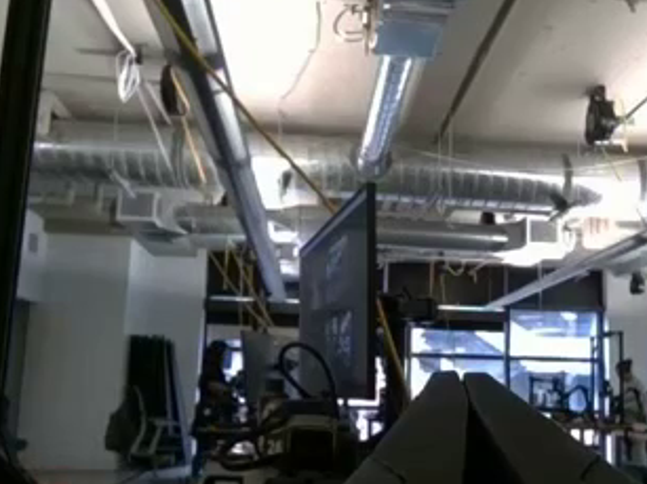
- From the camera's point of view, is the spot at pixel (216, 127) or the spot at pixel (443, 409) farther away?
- the spot at pixel (216, 127)
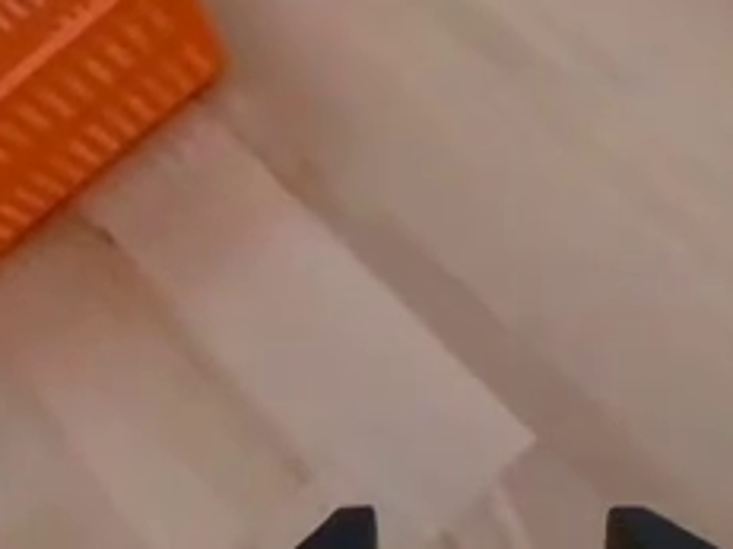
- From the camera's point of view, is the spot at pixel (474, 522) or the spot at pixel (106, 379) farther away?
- the spot at pixel (106, 379)
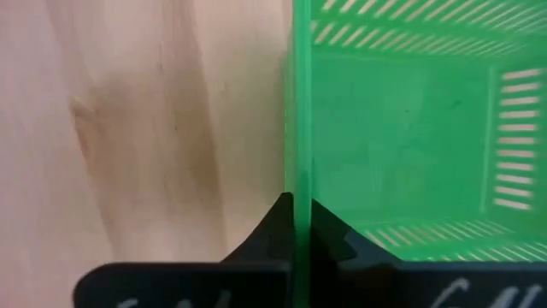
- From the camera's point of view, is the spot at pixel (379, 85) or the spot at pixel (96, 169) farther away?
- the spot at pixel (379, 85)
